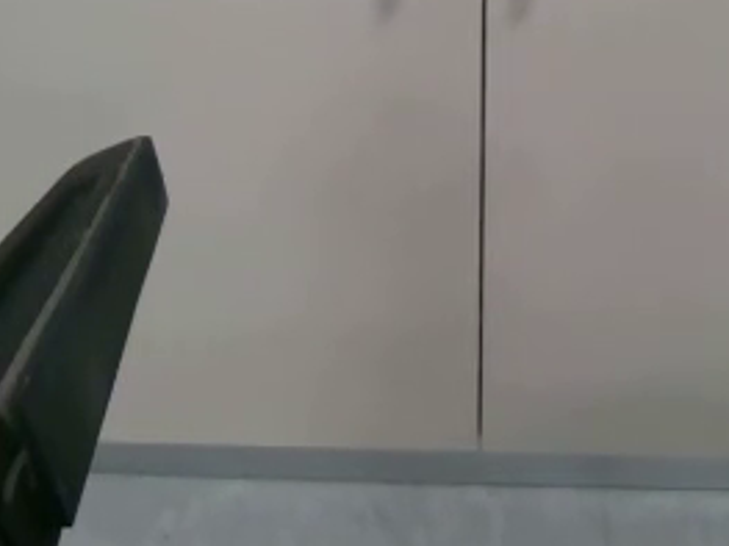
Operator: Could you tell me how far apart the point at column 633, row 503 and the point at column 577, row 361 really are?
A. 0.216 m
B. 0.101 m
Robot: A
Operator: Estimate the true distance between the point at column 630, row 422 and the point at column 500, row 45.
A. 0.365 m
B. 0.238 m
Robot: A
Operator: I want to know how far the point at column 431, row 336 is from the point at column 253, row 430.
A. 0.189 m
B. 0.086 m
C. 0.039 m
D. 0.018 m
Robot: A
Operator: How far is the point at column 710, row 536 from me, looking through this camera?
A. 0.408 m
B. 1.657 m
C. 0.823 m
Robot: C
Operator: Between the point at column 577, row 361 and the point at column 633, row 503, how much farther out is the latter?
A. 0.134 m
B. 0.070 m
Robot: A
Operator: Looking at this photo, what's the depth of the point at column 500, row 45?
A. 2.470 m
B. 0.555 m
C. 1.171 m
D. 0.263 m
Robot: B
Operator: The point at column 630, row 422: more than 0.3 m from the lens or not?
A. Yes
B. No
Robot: A
